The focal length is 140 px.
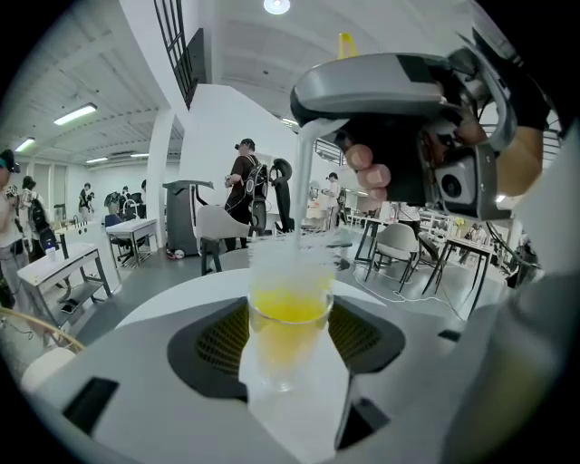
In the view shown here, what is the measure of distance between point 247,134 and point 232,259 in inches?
120.55

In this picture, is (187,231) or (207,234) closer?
(207,234)

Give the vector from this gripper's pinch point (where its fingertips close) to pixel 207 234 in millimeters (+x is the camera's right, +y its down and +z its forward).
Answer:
(-575, -31, 769)

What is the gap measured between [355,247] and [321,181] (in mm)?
2148

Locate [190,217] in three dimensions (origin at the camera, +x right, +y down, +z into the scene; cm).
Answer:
(-132.9, -19.2, 161.8)

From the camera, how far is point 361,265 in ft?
6.757

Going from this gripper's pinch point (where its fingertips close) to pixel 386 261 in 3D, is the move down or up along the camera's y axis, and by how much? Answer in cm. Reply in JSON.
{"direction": "down", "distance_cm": 52.8}

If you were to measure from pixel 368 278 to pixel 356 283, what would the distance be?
0.260 m

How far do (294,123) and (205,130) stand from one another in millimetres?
6096

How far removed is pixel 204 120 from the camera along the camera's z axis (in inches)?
88.87

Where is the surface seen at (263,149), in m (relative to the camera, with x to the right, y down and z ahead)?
(-0.594, -1.936, 2.897)

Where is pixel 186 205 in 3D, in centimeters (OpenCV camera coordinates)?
(-136.0, -34.5, 154.9)

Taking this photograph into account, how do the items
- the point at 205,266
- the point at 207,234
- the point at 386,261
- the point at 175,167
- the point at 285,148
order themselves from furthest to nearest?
the point at 175,167, the point at 285,148, the point at 386,261, the point at 207,234, the point at 205,266

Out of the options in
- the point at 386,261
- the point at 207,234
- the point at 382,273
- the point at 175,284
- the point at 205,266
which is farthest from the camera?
the point at 386,261

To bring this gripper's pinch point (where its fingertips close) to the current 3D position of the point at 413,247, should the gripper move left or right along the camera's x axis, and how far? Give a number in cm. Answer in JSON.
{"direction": "right", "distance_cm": 127.3}

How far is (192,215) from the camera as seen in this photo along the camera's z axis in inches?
64.13

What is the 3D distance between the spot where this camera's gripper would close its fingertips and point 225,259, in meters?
0.932

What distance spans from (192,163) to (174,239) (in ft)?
6.199

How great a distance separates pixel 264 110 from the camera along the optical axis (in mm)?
2683

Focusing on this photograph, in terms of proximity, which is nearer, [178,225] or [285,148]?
[178,225]

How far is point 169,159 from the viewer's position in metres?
3.742

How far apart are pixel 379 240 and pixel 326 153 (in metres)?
5.667

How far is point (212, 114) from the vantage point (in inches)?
89.99

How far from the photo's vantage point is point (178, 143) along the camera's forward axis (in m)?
3.127

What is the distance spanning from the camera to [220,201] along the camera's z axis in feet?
9.166

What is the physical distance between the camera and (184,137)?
2205mm

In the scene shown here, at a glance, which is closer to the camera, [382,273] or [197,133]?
[382,273]
